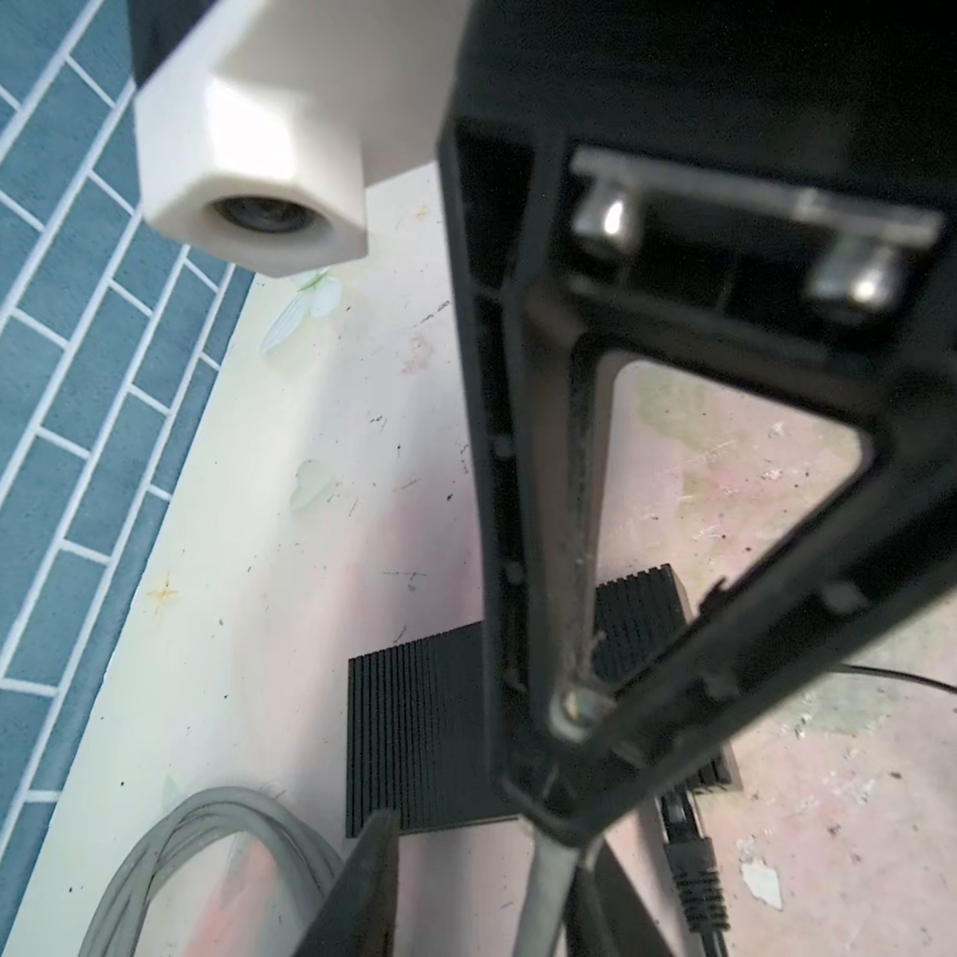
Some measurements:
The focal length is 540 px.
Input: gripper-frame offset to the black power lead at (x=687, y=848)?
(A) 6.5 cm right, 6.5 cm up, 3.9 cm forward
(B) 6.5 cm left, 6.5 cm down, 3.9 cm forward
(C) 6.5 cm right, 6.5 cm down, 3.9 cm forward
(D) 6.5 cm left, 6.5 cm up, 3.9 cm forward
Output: C
